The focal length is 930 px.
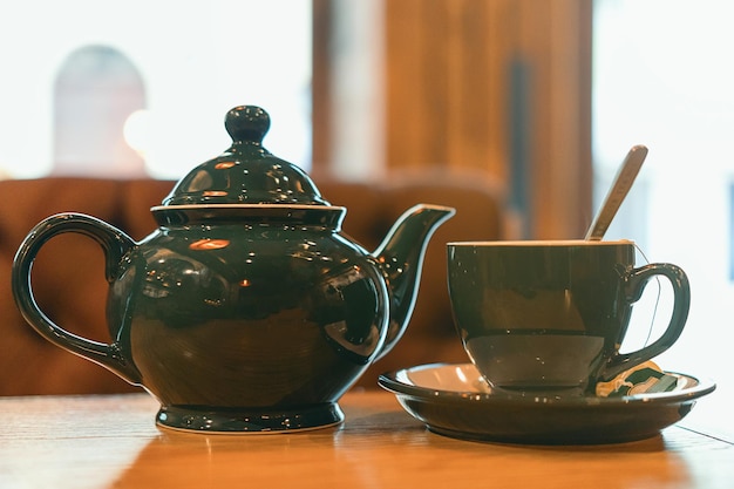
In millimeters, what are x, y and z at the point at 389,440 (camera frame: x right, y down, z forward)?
(13, 111, 527)

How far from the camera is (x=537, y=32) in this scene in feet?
7.24

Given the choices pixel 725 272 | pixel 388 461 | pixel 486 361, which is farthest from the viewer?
pixel 725 272

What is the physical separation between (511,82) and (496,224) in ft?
3.74

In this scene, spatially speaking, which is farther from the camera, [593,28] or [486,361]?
[593,28]

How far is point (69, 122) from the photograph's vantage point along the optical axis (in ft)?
7.76

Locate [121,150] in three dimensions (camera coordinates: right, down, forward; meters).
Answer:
(-0.64, -0.24, 2.40)

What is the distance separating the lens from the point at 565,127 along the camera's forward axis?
217cm

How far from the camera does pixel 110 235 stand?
0.56m

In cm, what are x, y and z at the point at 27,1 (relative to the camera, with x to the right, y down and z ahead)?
(-85, -61, 232)

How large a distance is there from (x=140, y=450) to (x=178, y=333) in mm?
67

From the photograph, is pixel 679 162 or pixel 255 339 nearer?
pixel 255 339

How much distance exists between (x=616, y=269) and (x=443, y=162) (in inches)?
67.9

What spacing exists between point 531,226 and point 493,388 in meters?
1.67

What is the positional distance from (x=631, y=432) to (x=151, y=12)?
216 cm

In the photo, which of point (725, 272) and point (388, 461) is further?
point (725, 272)

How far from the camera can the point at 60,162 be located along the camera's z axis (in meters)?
2.36

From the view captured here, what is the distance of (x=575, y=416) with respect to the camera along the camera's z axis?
1.61ft

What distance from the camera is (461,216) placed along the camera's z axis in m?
1.14

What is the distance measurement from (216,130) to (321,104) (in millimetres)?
310

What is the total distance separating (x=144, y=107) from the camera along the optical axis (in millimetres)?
2396

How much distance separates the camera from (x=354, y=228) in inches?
43.9

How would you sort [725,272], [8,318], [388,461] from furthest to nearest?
[725,272] → [8,318] → [388,461]
